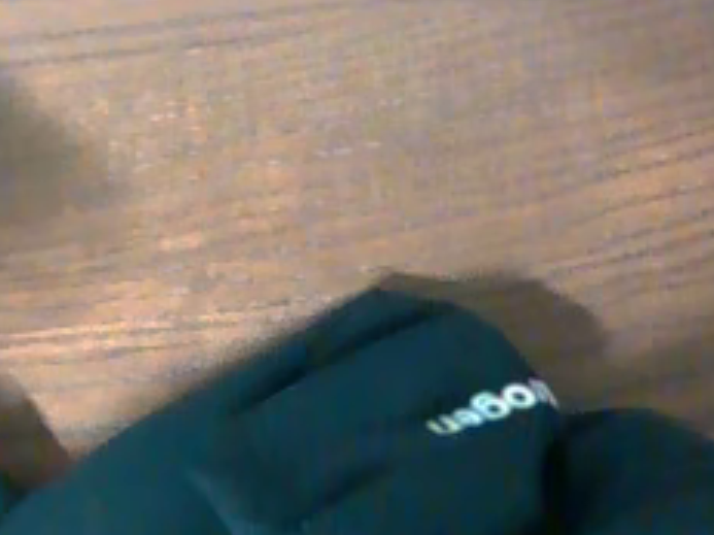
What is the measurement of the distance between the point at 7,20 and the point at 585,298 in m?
0.247

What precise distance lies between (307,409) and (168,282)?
90 millimetres

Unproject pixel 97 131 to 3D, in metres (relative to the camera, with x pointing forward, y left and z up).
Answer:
(0.381, 0.100, 0.052)

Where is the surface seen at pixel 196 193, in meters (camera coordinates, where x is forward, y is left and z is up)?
(0.368, 0.060, 0.027)

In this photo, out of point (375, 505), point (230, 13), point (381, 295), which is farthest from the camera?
point (230, 13)

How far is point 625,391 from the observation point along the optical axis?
12.98 inches

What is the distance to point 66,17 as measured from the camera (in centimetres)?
39.3

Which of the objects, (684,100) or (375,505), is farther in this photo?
(684,100)

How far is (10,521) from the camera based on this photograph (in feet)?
1.036

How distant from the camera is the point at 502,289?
343 millimetres

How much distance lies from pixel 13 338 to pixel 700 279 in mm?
240

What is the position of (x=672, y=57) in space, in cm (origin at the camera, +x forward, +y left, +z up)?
(35.0, -9.9, 6.6)

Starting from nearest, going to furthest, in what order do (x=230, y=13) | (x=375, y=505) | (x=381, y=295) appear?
(x=375, y=505) < (x=381, y=295) < (x=230, y=13)

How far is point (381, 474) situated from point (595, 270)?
4.23 inches

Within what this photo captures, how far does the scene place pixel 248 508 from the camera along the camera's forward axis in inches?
11.23

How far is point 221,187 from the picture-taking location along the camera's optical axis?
0.367 metres

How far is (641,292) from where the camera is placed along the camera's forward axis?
0.336 metres

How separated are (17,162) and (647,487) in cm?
25.6

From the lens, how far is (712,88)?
346mm

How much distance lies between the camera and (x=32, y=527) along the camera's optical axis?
0.309 metres

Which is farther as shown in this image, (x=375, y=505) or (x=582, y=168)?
(x=582, y=168)

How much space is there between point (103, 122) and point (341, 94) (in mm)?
92
